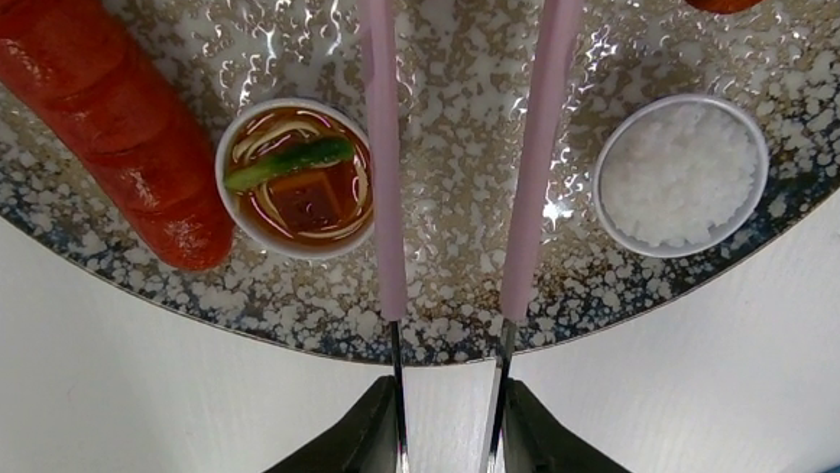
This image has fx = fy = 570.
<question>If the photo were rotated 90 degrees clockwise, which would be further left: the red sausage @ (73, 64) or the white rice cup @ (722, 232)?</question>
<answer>the white rice cup</answer>
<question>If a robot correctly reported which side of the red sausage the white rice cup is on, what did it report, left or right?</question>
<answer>right</answer>
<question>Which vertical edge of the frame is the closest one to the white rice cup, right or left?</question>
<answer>right</answer>
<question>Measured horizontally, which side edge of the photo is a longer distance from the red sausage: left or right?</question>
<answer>right</answer>
